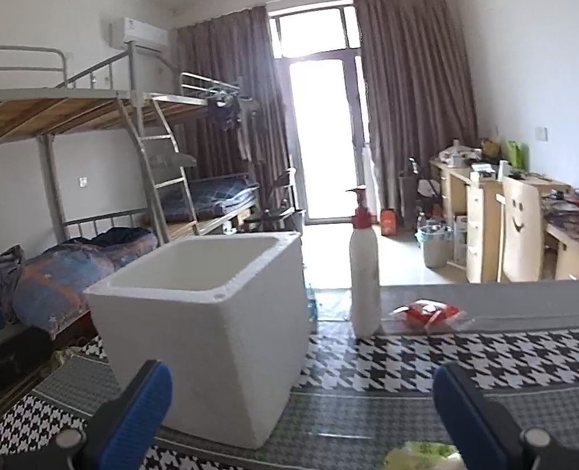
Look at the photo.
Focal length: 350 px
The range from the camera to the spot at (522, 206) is 99.8 centimetres.
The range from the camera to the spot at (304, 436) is 29.3 centimetres.
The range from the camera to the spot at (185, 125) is 407.0 centimetres.
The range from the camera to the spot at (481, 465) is 6.5 centimetres.
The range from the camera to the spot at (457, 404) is 8.4 centimetres.
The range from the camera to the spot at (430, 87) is 330.2 centimetres.
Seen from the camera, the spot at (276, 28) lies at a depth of 366.6 centimetres.
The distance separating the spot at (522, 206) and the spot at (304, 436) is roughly 108.6 centimetres.
